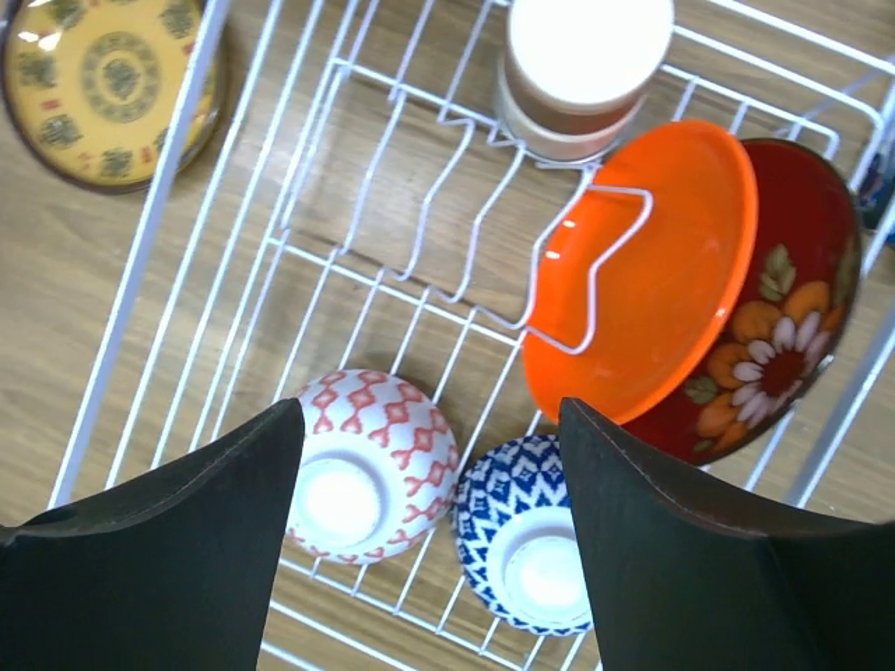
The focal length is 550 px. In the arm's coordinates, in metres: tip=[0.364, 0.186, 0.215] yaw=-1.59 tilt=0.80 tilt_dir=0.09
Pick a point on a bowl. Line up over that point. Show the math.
Bowl: pixel (381, 457)
Going straight down, the gripper lands at: (477, 346)
Error right in the image ≈ -0.045 m
Error up in the image ≈ -0.050 m
Image right, in the arm's axes = (cos(yaw), sin(yaw)) = (cos(-1.59), sin(-1.59)) = (-0.019, -1.000)
Image up, in the arm's axes = (-sin(yaw), cos(yaw)) = (1.000, -0.019)
Move = error right * image right + error up * image up = -0.045 * (-0.019, -1.000) + (-0.050) * (1.000, -0.019) = (-0.049, 0.046) m
Goal = tip + move = (0.364, 0.186) + (-0.049, 0.046) = (0.315, 0.232) m
Distance to move = sqrt((-0.049)^2 + 0.046^2) = 0.067 m
Lined up before the move (within 0.02 m)? 0.067 >= 0.02, so no
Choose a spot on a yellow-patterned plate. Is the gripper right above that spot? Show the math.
Yellow-patterned plate: pixel (94, 69)
Going straight down, the gripper lands at: (477, 346)
Error right in the image ≈ -0.242 m
Error up in the image ≈ 0.179 m
Image right, in the arm's axes = (cos(yaw), sin(yaw)) = (cos(-1.59), sin(-1.59)) = (-0.019, -1.000)
Image up, in the arm's axes = (-sin(yaw), cos(yaw)) = (1.000, -0.019)
Move = error right * image right + error up * image up = -0.242 * (-0.019, -1.000) + 0.179 * (1.000, -0.019) = (0.184, 0.239) m
Goal = tip + move = (0.364, 0.186) + (0.184, 0.239) = (0.548, 0.425) m
Distance to move = sqrt(0.184^2 + 0.239^2) = 0.302 m
Lined up (within 0.02 m)? 0.302 >= 0.02, so no
